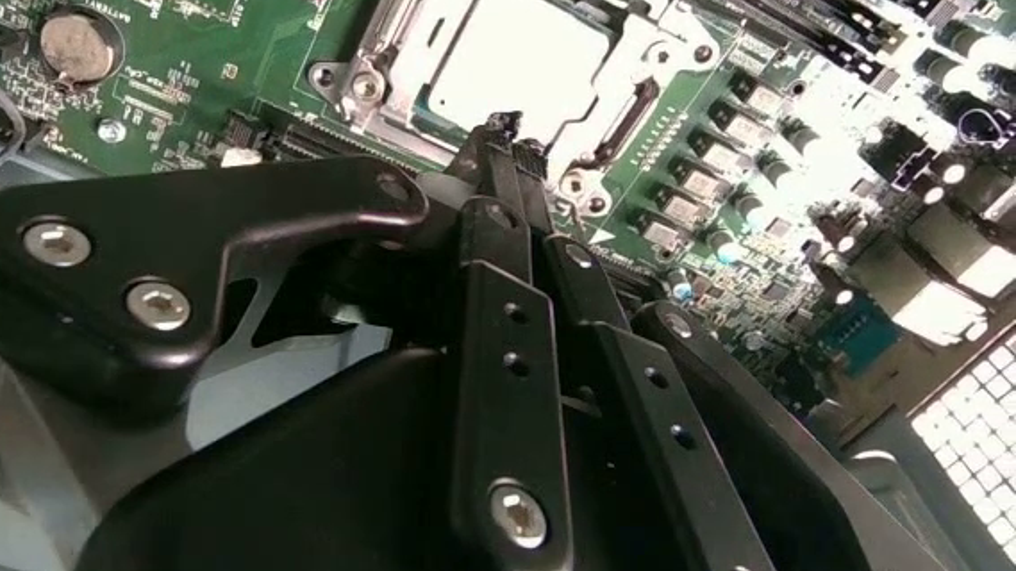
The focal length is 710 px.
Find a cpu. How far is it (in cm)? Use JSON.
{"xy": [513, 54], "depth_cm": 19.5}
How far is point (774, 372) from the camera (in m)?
0.26
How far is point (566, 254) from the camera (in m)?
0.12
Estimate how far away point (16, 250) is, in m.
0.07
